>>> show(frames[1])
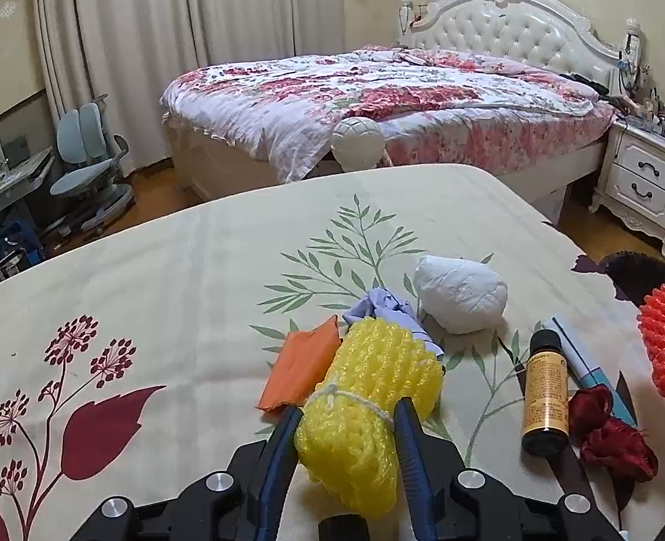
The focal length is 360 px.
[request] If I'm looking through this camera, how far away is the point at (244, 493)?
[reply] 6.8 cm
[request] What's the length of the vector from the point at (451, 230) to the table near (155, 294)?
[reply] 24.9 cm
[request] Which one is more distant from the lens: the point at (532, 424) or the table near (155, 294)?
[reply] The table near (155, 294)
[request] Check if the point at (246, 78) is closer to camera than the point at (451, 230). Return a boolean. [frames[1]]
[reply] False
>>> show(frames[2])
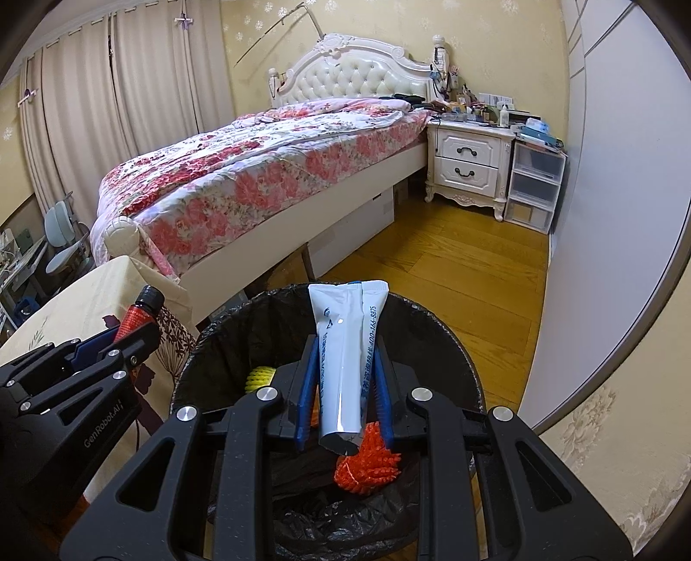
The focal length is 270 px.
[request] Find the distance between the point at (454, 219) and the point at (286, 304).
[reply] 144.7 cm
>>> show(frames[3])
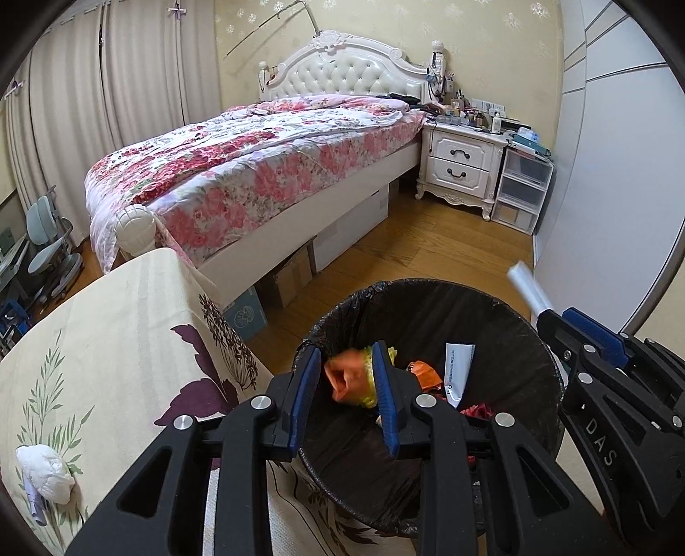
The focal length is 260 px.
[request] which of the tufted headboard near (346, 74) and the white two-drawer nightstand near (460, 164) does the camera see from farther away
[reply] The tufted headboard
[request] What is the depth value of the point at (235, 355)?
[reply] 30.6 cm
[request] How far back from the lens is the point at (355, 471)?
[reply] 18.2 cm
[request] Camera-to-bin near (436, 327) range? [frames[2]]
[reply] 23.4 cm
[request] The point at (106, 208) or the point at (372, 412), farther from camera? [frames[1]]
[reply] The point at (106, 208)
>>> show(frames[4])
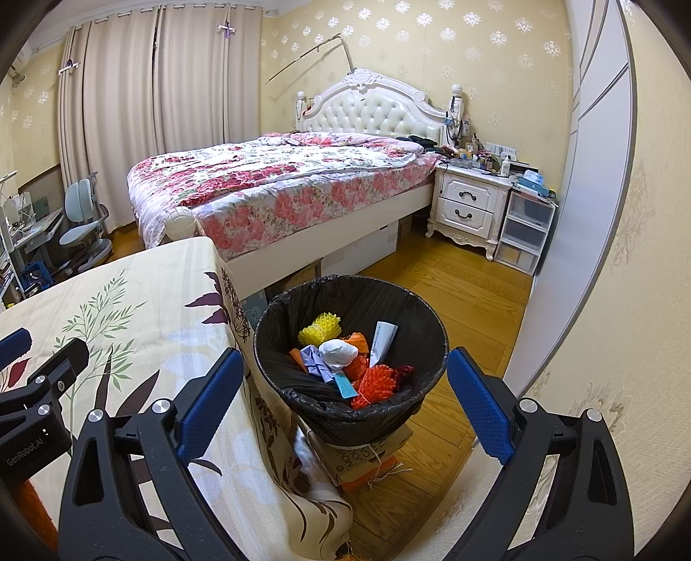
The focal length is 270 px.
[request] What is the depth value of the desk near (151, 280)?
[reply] 33.5 cm
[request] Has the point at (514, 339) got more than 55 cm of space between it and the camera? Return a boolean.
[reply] True
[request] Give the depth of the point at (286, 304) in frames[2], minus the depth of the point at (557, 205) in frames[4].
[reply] -109.1 cm
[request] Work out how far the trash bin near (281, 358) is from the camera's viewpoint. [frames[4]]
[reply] 37.6 cm
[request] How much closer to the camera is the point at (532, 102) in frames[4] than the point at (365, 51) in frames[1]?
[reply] 82.5 cm
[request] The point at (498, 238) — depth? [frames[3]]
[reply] 137.0 cm
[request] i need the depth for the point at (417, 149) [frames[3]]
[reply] 147.0 cm
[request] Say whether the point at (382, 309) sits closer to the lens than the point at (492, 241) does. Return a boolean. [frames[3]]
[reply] True
